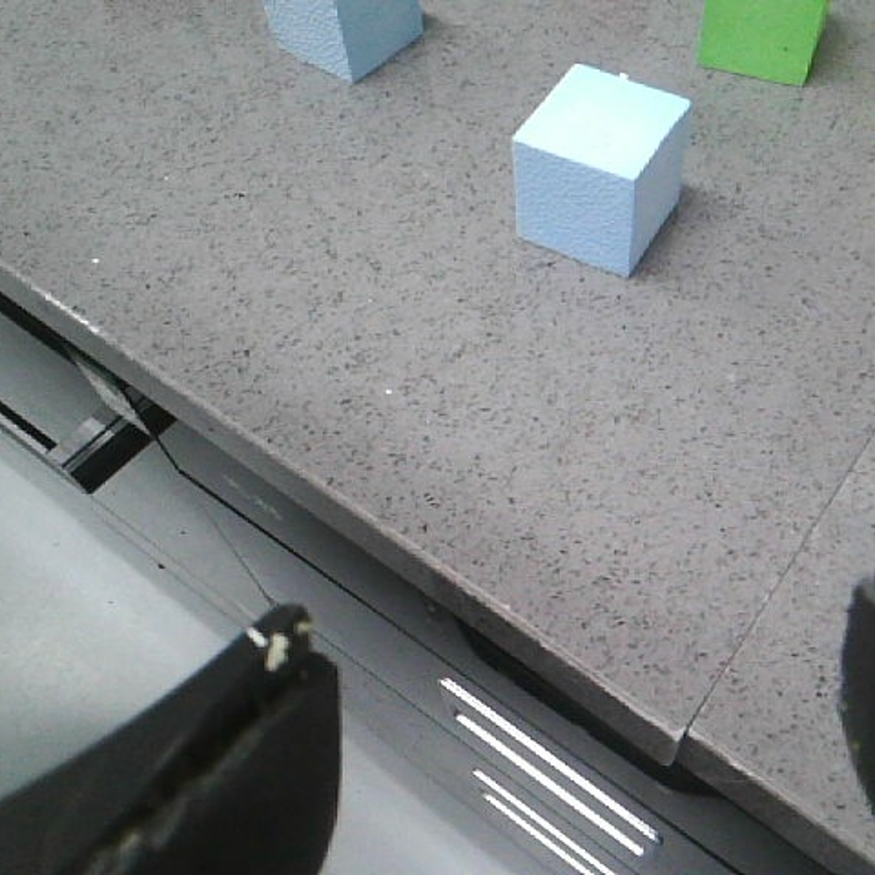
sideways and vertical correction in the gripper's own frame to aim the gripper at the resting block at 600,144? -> 0.010 metres right and 0.045 metres up
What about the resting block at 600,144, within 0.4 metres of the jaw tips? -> Yes
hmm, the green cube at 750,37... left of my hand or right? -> Right
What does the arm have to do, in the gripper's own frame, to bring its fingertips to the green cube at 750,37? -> 0.093 metres right, 0.091 metres up and 0.429 metres forward
